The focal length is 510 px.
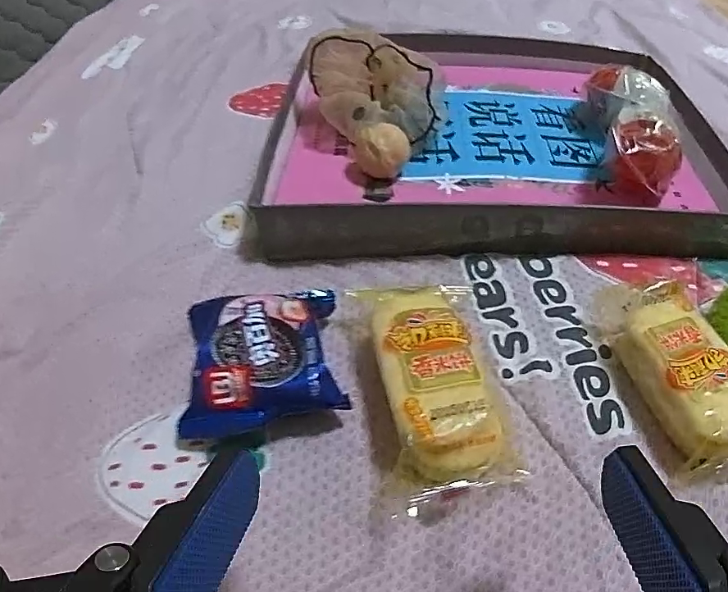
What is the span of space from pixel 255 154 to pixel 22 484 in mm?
251

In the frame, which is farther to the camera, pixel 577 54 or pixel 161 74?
pixel 161 74

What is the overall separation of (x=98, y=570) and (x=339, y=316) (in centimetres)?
18.4

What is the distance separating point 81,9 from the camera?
693mm

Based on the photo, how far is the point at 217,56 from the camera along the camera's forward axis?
44.7 cm

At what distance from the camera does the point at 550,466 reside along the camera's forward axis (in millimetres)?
178

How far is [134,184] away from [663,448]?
349 mm

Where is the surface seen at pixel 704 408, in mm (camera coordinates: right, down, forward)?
(128, 43, 157)

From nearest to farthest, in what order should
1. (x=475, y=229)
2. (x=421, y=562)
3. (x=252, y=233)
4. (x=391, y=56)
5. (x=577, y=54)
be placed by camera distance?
(x=421, y=562) → (x=475, y=229) → (x=252, y=233) → (x=391, y=56) → (x=577, y=54)

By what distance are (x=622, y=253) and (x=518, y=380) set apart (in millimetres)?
113

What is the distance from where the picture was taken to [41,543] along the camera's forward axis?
0.165 m

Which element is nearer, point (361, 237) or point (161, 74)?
point (361, 237)

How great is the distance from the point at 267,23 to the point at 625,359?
48.8 centimetres

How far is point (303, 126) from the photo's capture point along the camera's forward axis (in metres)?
0.352

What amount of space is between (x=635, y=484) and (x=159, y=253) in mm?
264

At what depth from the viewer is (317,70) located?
325mm

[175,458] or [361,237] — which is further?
[361,237]

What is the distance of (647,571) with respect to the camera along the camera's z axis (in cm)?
7.6

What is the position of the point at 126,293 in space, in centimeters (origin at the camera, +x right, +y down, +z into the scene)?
(-13.1, -0.2, 25.7)

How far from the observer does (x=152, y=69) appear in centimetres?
44.4

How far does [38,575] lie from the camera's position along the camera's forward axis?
155mm

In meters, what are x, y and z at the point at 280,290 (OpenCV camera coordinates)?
(-0.043, -0.003, 0.260)

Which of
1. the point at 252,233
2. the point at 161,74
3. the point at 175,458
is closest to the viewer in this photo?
the point at 175,458
